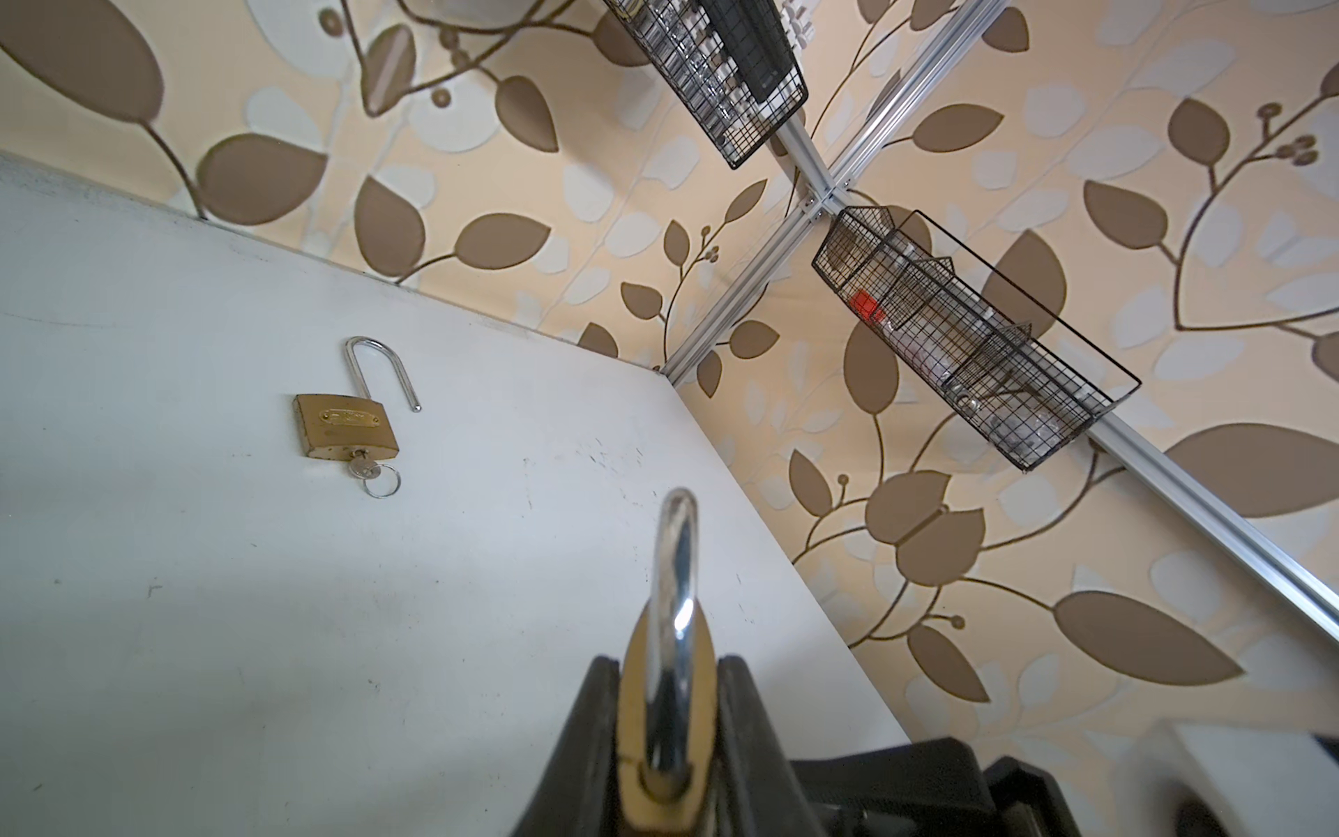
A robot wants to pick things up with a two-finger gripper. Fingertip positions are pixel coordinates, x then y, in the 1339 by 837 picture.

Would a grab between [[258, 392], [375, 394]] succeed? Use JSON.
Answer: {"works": false, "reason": "misses"}

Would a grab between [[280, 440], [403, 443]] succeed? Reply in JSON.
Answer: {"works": true}

